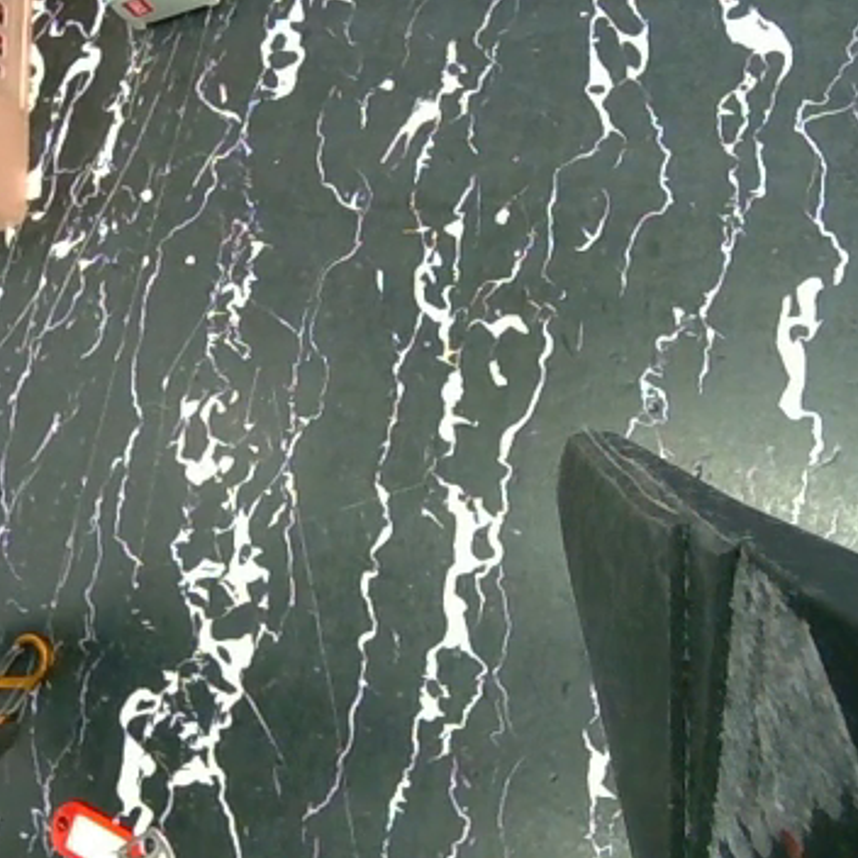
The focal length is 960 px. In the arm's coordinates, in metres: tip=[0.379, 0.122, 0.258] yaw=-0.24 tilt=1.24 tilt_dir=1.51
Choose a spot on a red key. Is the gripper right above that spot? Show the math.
Red key: pixel (91, 839)
Spot straight below the gripper: (586, 566)
Offset right in the image ≈ -0.219 m
Offset up in the image ≈ -0.106 m
Image right, in the arm's axes = (cos(yaw), sin(yaw)) = (cos(-0.24), sin(-0.24)) = (0.971, -0.238)
Image up, in the arm's axes = (-sin(yaw), cos(yaw)) = (0.238, 0.971)
Move = offset right × image right + offset up × image up = -0.219 × (0.971, -0.238) + (-0.106) × (0.238, 0.971) = (-0.238, -0.051) m
Target = tip + move = (0.379, 0.122) + (-0.238, -0.051) = (0.141, 0.071) m
Length of the move = √((-0.238)² + (-0.051)²) = 0.243 m
Lined up (within 0.02 m)? 0.243 ≥ 0.02, so no
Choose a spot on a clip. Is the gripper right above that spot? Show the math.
Clip: pixel (10, 678)
Spot straight below the gripper: (586, 566)
Offset right in the image ≈ -0.268 m
Offset up in the image ≈ -0.041 m
Image right, in the arm's axes = (cos(yaw), sin(yaw)) = (cos(-0.24), sin(-0.24)) = (0.971, -0.238)
Image up, in the arm's axes = (-sin(yaw), cos(yaw)) = (0.238, 0.971)
Move = offset right × image right + offset up × image up = -0.268 × (0.971, -0.238) + (-0.041) × (0.238, 0.971) = (-0.270, 0.024) m
Target = tip + move = (0.379, 0.122) + (-0.270, 0.024) = (0.109, 0.146) m
Length of the move = √((-0.270)² + 0.024²) = 0.271 m
Lined up (within 0.02 m)? 0.271 ≥ 0.02, so no
